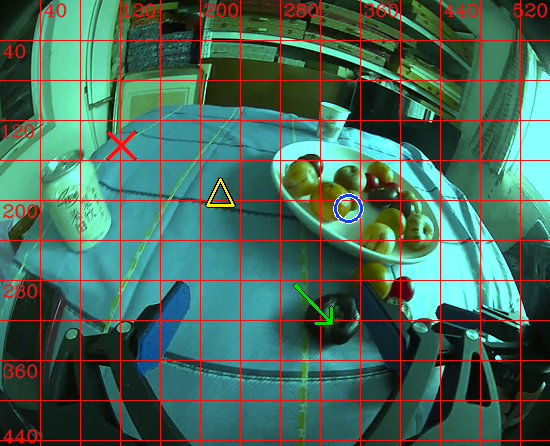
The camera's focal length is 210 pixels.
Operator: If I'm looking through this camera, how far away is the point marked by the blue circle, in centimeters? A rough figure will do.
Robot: 22
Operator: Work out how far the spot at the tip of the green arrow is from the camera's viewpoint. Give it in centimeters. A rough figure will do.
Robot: 14
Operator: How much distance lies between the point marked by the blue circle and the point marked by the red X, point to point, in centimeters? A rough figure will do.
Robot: 39
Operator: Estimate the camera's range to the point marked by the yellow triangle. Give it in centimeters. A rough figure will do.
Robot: 26
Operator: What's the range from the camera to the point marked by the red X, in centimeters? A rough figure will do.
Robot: 29
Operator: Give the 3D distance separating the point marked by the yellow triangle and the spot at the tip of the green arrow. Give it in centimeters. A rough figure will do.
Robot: 19
